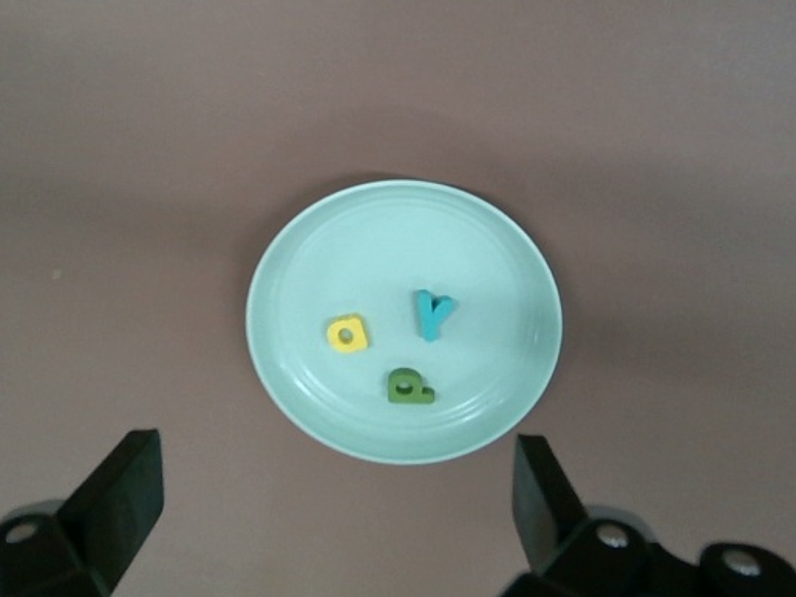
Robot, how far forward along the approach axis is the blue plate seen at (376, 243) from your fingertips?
8.7 in or so.
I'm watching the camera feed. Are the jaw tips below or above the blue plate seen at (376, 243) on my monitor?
The jaw tips appear below the blue plate seen at (376, 243) in the photo.
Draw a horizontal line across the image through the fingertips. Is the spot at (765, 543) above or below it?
In the image, the spot at (765, 543) is below the fingertips.
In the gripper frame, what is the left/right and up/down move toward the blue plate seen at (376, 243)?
Go 0.3 in to the right and 1.0 in up.
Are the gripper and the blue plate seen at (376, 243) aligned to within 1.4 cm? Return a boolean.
false
